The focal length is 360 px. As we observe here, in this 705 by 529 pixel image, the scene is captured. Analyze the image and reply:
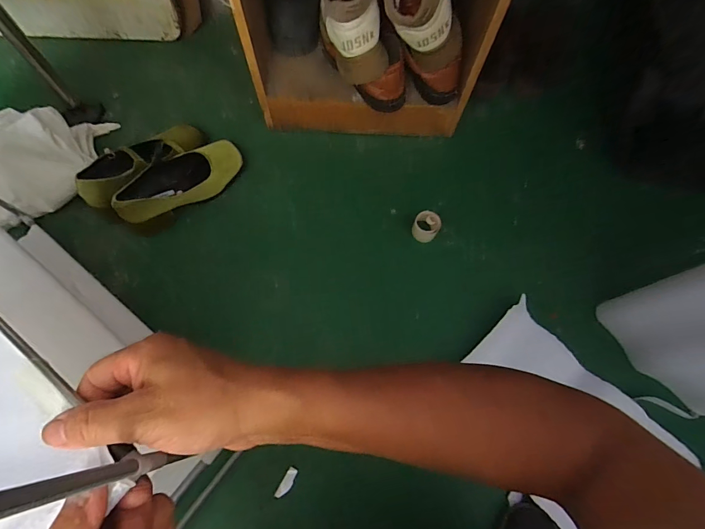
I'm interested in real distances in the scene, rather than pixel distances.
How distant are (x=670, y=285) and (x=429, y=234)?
41.4 cm

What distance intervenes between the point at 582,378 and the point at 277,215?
0.599 metres

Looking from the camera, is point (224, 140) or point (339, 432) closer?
point (339, 432)

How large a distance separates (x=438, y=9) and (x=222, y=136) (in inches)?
18.17

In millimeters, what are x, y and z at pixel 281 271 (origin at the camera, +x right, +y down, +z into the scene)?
(-127, 13, 650)

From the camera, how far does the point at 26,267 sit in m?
0.436

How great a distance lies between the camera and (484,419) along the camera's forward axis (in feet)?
0.805

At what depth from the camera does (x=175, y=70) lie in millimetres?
783

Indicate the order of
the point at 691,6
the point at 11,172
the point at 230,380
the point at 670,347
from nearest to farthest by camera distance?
the point at 230,380
the point at 691,6
the point at 11,172
the point at 670,347

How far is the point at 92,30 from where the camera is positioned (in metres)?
0.834

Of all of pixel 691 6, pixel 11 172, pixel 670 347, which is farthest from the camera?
pixel 670 347

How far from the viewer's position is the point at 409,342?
66.0 cm

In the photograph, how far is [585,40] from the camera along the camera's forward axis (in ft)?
2.209

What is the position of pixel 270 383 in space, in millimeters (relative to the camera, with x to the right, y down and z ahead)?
(-53, 77, 233)

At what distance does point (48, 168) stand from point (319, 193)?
0.468 m

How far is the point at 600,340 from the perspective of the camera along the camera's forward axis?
62.3 cm

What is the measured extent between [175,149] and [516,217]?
2.164 feet

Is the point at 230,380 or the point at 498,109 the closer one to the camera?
the point at 230,380

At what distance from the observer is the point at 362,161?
741mm

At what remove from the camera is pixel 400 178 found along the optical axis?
72.7 centimetres

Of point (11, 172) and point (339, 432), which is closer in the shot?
point (339, 432)

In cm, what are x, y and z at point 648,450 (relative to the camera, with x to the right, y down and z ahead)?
(20.2, 12.7, 24.6)

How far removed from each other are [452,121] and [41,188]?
0.777 meters
